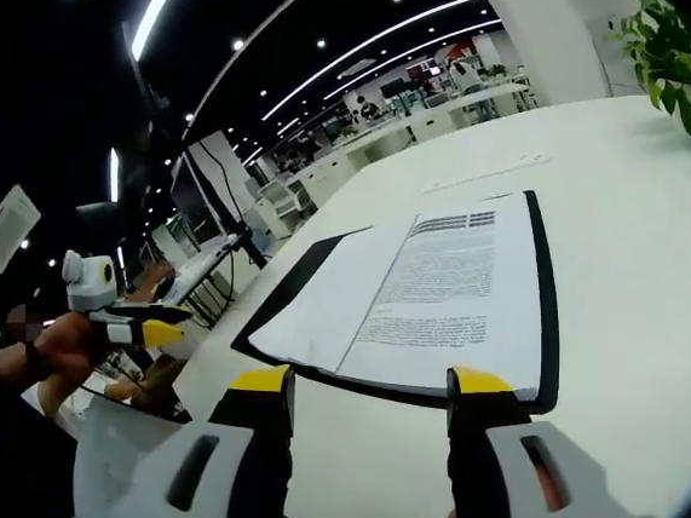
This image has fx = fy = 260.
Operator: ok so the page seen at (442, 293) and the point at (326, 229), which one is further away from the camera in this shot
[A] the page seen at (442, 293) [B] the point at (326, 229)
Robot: B
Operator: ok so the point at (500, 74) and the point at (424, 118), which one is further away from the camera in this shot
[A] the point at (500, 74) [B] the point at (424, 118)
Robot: A
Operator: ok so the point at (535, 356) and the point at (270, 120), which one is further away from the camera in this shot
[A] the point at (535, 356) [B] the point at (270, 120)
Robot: B
